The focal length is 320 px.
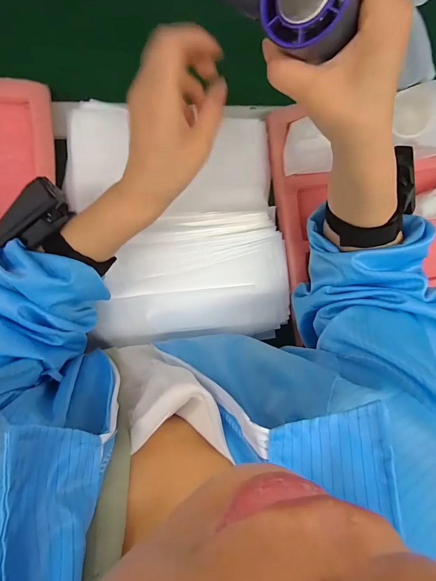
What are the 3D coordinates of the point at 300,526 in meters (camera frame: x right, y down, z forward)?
(0.016, 0.046, 0.067)

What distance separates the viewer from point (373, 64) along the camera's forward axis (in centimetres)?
19.5

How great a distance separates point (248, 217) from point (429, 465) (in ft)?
0.983

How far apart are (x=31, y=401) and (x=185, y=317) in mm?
211

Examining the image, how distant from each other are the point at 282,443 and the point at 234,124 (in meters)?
0.363

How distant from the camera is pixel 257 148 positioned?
0.408 meters

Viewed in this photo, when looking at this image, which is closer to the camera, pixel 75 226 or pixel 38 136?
pixel 75 226

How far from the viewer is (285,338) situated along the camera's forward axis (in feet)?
1.490

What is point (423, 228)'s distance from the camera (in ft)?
1.116

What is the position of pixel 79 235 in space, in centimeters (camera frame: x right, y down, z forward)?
(-12.6, -5.1, 28.5)

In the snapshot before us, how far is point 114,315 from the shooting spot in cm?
38.3

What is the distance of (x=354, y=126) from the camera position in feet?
0.721

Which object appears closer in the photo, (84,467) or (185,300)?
(84,467)

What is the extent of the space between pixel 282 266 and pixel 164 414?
0.846 ft

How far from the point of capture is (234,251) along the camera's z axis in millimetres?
415

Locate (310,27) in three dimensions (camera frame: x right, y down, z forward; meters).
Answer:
(0.054, -0.156, 0.183)

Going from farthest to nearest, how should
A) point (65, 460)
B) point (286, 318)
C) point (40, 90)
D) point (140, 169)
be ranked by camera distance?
point (286, 318) → point (40, 90) → point (140, 169) → point (65, 460)

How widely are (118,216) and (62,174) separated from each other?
156mm

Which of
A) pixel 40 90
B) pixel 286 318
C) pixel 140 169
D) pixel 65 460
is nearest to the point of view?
pixel 65 460

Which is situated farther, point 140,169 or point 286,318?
point 286,318

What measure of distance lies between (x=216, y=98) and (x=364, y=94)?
0.113 m

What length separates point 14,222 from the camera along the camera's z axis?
271 mm

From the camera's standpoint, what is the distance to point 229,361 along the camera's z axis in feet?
1.062
